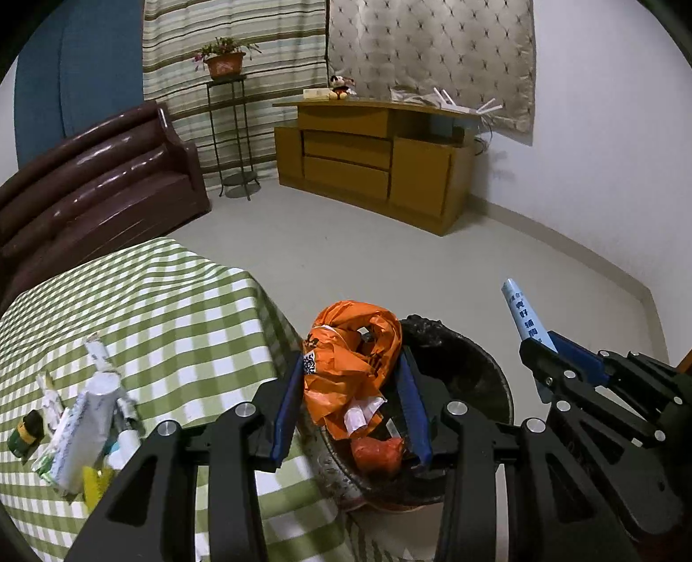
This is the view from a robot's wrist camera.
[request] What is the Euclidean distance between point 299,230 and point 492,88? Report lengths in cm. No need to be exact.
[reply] roughly 136 centimetres
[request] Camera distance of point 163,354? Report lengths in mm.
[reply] roughly 163 millimetres
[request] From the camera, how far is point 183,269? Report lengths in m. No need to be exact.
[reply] roughly 0.29 metres
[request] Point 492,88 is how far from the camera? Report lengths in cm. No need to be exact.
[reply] roughly 106 centimetres
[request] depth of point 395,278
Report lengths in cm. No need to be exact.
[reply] roughly 111 centimetres
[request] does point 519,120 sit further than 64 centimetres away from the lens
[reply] yes
